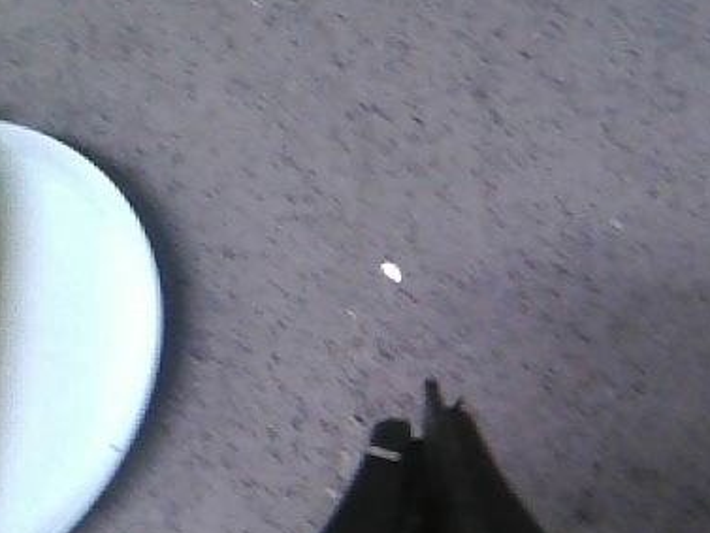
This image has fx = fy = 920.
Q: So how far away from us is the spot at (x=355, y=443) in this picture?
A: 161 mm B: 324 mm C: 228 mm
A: B
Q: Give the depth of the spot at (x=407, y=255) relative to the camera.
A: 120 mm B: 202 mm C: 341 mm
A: C
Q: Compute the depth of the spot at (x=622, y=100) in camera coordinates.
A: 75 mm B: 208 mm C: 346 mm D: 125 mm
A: C
